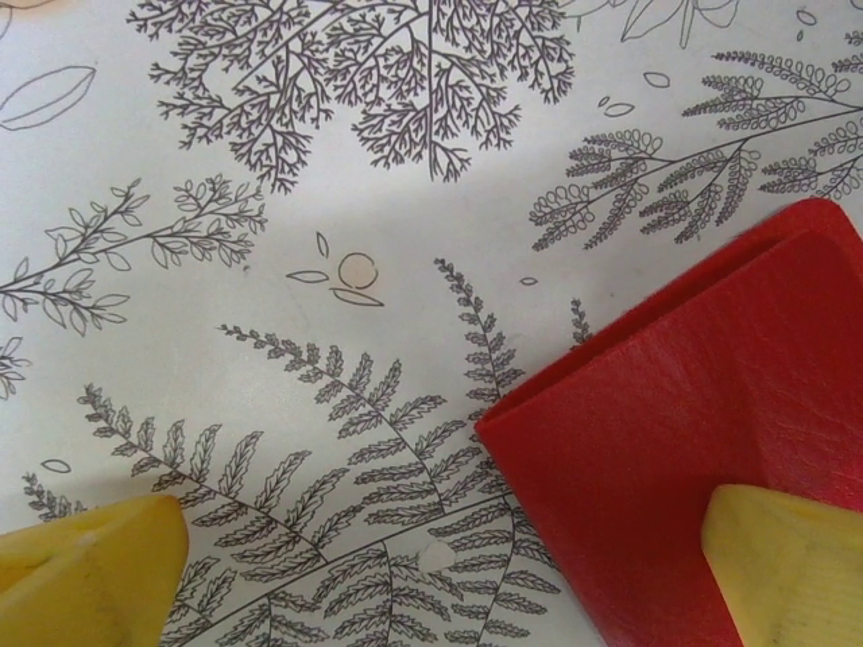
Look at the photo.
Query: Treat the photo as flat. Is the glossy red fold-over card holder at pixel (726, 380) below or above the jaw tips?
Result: Above.
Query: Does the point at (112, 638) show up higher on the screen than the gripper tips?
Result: No.
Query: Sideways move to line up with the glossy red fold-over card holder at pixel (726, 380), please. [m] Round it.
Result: 0.05m right.
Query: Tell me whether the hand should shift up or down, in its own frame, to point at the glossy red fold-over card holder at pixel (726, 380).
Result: Up.
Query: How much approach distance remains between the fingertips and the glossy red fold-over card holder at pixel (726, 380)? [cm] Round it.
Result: About 1cm.
